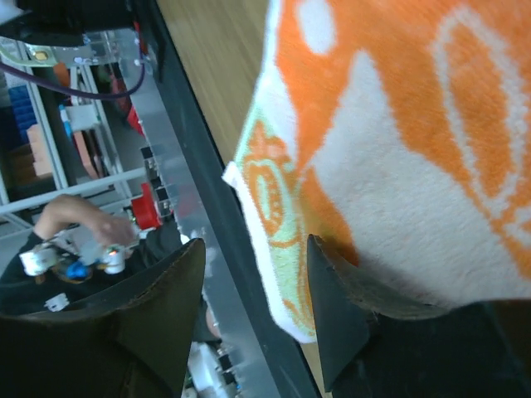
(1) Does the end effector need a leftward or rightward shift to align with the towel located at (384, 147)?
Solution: right
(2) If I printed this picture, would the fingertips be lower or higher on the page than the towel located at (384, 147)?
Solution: lower
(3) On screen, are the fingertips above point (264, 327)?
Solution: yes
